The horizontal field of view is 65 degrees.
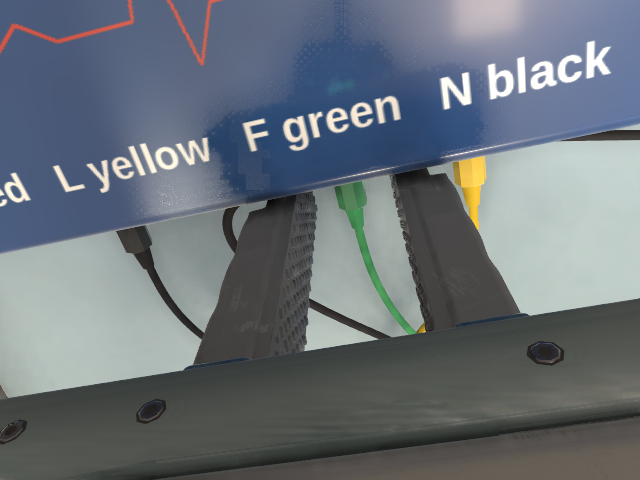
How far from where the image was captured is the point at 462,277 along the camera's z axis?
0.349 feet

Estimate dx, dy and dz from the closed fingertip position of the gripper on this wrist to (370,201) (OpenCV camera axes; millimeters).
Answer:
(14, 7, 50)

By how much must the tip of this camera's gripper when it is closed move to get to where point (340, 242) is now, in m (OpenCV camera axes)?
(-0.001, 0.028, 0.062)

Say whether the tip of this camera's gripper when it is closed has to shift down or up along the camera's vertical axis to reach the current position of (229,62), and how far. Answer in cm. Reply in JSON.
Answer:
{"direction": "up", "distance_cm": 2.2}

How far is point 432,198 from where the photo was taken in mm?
142

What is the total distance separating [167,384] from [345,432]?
0.033 m

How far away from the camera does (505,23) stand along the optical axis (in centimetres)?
12.9

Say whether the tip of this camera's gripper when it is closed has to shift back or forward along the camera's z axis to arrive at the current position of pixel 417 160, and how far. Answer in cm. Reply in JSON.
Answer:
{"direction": "back", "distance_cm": 5.8}

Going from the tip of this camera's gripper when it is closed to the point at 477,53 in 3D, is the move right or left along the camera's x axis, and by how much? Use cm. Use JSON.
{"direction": "right", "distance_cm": 3.0}

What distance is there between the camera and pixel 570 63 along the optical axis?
0.134m

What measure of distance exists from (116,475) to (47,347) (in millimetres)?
281

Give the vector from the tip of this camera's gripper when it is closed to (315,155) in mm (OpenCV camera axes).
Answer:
(-13, 2, -58)

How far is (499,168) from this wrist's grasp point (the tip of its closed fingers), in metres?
0.085

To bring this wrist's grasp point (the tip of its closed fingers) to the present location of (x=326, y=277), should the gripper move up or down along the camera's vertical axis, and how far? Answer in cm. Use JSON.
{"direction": "down", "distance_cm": 4.7}

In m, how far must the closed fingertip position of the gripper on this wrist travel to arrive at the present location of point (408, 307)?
0.110

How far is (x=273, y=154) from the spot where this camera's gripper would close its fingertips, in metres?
0.063

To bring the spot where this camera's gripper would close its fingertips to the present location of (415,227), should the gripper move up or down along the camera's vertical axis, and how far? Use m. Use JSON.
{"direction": "down", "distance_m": 0.023}

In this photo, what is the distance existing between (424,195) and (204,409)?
92 mm

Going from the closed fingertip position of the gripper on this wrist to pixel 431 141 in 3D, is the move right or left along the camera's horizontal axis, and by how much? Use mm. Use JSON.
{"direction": "right", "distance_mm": 20}

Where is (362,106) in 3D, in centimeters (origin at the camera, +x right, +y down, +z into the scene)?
(1.2, -3.7, 14.1)
